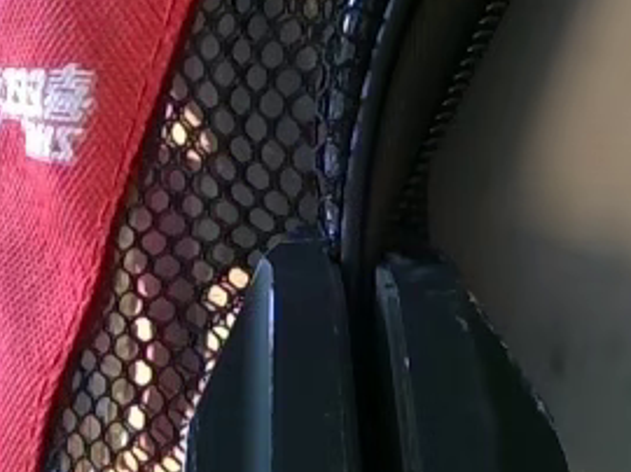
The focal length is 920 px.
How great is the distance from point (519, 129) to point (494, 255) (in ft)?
0.06

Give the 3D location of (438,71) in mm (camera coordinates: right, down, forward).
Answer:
(15, -20, 113)

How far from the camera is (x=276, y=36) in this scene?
0.13 meters

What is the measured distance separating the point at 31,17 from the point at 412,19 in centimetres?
7.1

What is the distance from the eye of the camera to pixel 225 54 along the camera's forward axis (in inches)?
5.19

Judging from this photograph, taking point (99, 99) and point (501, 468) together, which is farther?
point (99, 99)

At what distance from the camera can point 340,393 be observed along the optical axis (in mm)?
94

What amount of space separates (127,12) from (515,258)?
0.07 metres

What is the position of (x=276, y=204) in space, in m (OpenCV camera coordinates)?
(-0.006, -0.005, 0.131)

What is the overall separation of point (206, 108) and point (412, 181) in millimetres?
33

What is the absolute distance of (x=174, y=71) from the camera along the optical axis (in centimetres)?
13.6

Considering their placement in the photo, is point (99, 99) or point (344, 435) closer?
point (344, 435)

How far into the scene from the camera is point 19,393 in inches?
6.26

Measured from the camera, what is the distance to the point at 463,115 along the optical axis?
0.431ft

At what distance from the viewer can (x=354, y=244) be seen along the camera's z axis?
11.7 cm

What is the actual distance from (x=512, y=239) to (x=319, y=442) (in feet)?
0.17

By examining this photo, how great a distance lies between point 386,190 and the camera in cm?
11.6

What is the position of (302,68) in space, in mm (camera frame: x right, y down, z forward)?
(-2, -23, 127)

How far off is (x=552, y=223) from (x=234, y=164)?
0.147ft

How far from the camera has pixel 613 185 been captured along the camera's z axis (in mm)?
115
